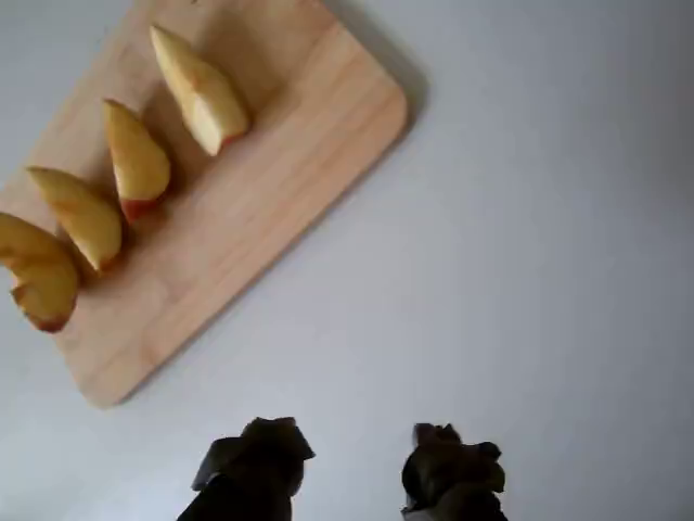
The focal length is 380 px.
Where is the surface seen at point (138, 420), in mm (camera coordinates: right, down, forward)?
(-109, 83, 231)

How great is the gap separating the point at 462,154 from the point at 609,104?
5.4 centimetres

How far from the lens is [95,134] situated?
0.786ft

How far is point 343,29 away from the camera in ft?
0.586

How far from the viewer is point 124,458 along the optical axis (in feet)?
0.771

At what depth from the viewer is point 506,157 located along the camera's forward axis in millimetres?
155

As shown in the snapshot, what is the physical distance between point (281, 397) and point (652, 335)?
6.24 inches

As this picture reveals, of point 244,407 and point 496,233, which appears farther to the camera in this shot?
point 244,407

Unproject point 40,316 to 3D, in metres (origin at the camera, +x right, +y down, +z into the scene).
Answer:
(-0.154, 0.017, 0.210)

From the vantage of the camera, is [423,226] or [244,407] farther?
[244,407]

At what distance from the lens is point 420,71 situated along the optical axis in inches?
6.58

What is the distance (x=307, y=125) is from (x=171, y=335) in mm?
135

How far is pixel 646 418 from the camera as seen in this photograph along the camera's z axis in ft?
0.455

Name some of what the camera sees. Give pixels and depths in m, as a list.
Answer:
- slice [201, 92]: 0.185 m
- board [271, 206]: 0.188 m

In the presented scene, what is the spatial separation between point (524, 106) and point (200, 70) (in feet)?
0.494

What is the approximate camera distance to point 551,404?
151mm

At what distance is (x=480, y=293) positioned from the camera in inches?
6.30

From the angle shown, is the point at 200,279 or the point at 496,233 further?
the point at 200,279
